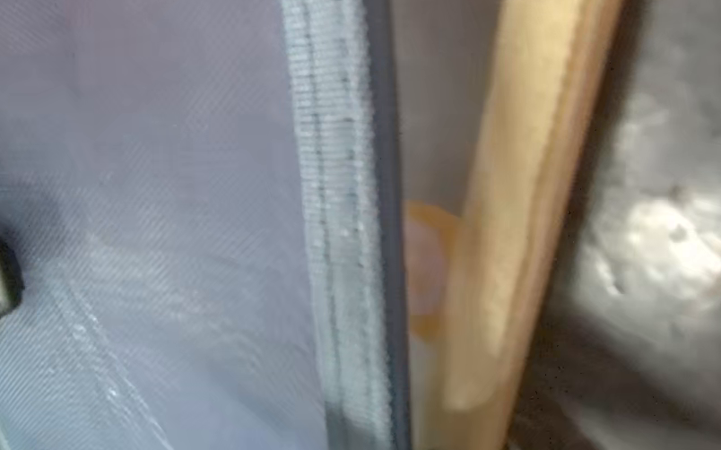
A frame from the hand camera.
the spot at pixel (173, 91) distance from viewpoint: 89 millimetres
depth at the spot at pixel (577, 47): 78 millimetres
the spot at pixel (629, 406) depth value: 96 millimetres
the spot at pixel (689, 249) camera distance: 84 millimetres
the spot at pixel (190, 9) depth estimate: 80 millimetres
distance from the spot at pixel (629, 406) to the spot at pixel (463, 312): 23 millimetres
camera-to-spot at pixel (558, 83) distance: 80 millimetres
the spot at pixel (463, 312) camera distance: 100 millimetres
